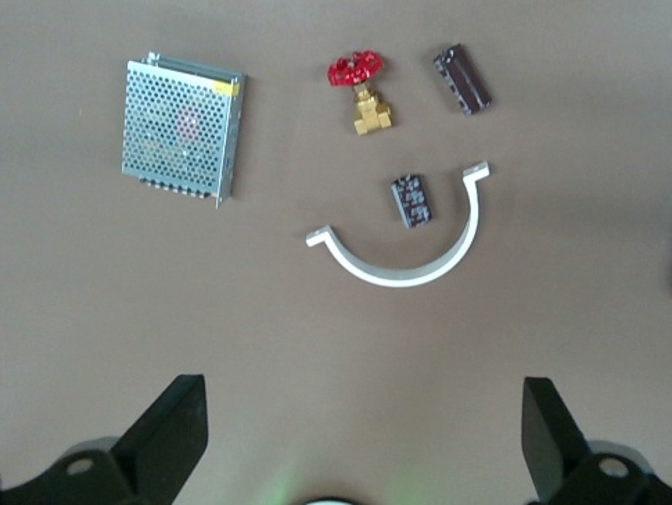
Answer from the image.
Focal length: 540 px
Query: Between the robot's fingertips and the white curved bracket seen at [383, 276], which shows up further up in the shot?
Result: The white curved bracket seen at [383, 276].
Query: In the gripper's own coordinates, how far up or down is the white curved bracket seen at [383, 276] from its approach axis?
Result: Down 2.0 inches.
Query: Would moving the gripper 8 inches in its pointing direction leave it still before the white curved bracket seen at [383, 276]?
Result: Yes.
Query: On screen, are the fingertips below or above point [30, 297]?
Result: Below.
